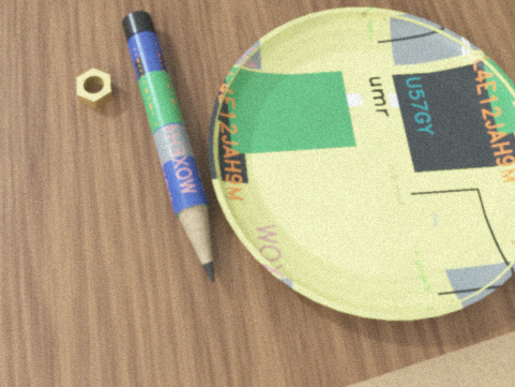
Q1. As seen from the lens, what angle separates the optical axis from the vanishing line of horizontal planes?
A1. 70 deg

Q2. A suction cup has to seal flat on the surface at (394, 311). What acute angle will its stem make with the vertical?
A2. 42 deg

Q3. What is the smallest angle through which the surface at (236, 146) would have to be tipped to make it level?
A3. 22 deg

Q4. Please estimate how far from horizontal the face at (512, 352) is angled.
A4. 52 deg

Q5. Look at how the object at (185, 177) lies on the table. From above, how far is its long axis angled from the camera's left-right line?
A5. 72 deg

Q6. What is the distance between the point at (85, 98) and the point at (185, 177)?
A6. 7 centimetres

